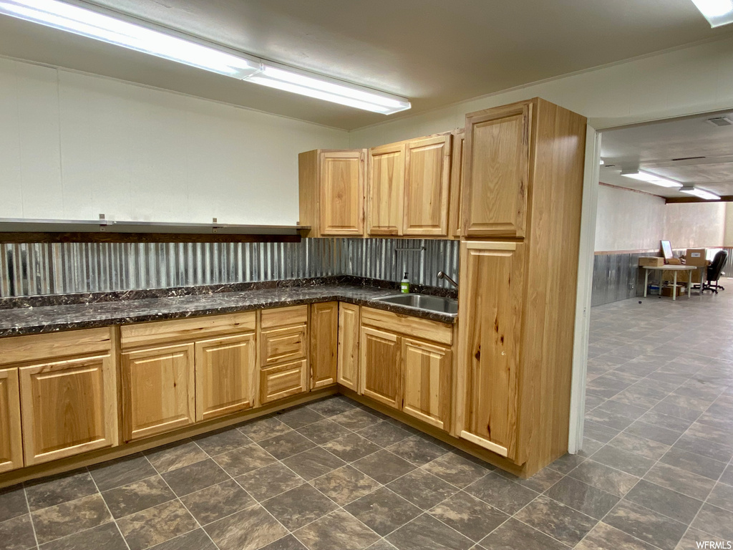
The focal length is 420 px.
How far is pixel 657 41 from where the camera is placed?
230cm

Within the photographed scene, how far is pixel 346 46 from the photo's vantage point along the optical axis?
247 centimetres

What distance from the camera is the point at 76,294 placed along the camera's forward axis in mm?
2977

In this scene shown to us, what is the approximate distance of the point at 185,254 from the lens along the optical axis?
11.3ft

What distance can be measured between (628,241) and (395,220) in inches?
325

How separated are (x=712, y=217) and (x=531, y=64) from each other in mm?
13761

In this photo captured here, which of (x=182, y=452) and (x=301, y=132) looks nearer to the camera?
(x=182, y=452)

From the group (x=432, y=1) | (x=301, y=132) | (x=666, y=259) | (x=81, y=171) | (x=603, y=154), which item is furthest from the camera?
(x=666, y=259)

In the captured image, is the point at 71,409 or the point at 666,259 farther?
the point at 666,259

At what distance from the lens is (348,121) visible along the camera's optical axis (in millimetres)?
4199

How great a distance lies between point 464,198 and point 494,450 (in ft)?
5.24

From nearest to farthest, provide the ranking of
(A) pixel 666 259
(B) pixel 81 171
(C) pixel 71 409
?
(C) pixel 71 409, (B) pixel 81 171, (A) pixel 666 259

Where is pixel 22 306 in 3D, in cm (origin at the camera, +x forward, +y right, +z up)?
(279, -228, -21)

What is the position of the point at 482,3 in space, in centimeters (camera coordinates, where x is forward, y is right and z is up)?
(197, 55, 127)

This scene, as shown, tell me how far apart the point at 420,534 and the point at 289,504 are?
722 millimetres

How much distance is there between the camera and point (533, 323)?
2480 mm

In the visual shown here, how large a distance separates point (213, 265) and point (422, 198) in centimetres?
186

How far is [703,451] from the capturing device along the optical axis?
9.71 feet

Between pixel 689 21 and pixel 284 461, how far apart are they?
3.33 meters

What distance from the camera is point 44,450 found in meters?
2.45

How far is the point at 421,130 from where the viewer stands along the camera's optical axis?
3871 millimetres

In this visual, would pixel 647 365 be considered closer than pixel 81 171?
No

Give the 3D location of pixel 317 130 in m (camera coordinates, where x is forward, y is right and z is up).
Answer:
(4.33, -0.50, 1.49)
